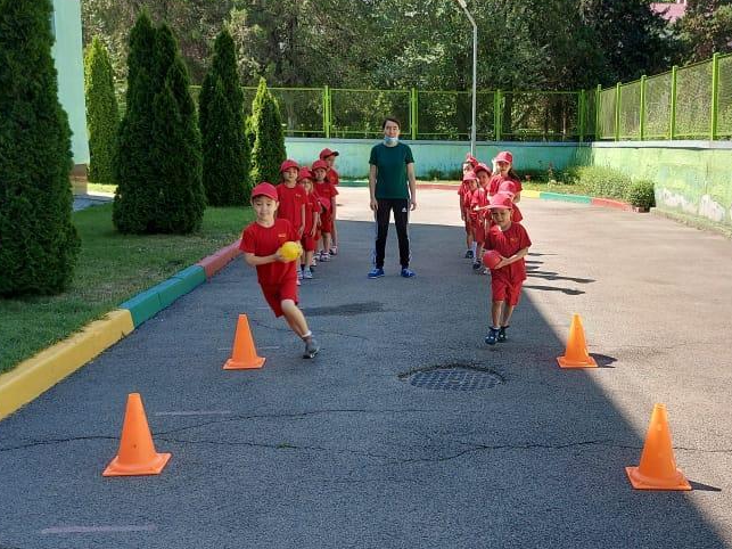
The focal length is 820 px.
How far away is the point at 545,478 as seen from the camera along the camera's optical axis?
154 inches

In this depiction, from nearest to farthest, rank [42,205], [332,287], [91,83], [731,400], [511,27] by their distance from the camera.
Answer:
[731,400] < [42,205] < [332,287] < [91,83] < [511,27]

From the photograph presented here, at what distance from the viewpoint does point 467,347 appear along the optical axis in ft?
21.6

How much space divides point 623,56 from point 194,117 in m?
30.3

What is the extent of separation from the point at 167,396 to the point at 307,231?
4602mm

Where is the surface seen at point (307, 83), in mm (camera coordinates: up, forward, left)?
(10027, 43443, 2975)

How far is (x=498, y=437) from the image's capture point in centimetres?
450

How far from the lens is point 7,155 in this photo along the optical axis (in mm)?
7417

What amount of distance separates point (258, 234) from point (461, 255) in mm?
6362

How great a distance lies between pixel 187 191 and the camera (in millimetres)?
12794

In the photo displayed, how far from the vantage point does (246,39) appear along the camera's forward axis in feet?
141

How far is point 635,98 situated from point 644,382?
1808cm

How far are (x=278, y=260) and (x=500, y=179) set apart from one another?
131 inches

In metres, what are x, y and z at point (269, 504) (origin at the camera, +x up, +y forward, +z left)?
(-1.03, 3.77, 0.43)

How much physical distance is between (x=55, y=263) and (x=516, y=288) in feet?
13.7

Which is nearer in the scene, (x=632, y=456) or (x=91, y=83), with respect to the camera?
(x=632, y=456)

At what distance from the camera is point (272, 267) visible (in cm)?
633

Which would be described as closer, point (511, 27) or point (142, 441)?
point (142, 441)

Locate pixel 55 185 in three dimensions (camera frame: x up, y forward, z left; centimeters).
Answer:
(80, 767, 275)

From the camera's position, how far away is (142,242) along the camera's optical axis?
12.0 m

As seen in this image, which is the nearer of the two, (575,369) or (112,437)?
(112,437)

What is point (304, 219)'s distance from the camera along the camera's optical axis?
938cm

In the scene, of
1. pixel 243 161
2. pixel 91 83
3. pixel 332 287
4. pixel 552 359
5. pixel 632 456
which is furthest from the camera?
pixel 91 83
